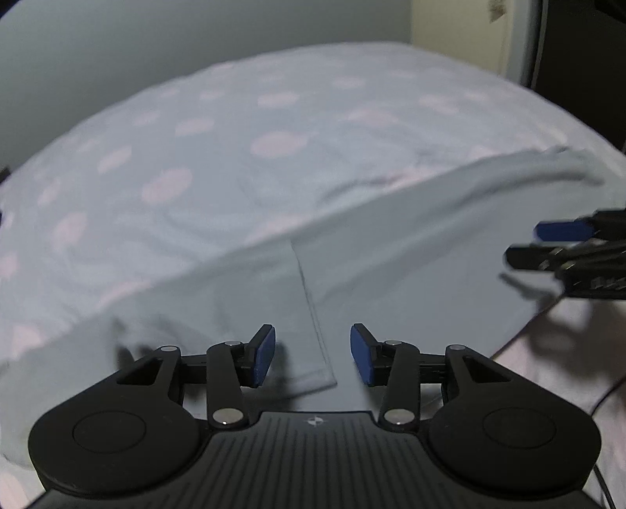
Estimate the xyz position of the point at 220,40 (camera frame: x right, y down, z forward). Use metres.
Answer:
(-0.505, -1.169, 1.173)

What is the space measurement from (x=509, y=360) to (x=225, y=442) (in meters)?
0.186

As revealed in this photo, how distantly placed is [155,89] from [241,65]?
0.272m

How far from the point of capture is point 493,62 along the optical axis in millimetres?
1251

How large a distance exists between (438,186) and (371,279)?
5.45 inches

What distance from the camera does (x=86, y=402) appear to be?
0.050 meters

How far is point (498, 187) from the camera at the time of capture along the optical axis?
10.50 inches

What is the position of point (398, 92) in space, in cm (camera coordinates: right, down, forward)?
(15.4, -30.1, 45.1)

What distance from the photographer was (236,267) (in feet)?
0.710

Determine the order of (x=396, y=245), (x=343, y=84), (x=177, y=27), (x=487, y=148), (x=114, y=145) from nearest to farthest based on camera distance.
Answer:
(x=396, y=245)
(x=487, y=148)
(x=114, y=145)
(x=343, y=84)
(x=177, y=27)

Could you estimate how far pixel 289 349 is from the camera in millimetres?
174

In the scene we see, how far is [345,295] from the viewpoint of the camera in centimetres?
19.8

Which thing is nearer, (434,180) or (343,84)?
(434,180)

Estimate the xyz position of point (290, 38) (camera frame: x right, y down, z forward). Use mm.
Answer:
(-138, -1293, 1342)

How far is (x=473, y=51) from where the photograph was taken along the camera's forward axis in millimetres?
1331

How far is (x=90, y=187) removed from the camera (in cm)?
32.4

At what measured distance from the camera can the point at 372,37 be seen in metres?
1.554

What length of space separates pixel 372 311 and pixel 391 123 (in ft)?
0.954

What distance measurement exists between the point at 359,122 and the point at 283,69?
387 mm

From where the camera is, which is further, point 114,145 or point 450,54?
point 450,54

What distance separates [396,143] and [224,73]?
0.598 metres

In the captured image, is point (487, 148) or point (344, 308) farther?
point (487, 148)

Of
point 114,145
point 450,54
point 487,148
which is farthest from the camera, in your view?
point 450,54
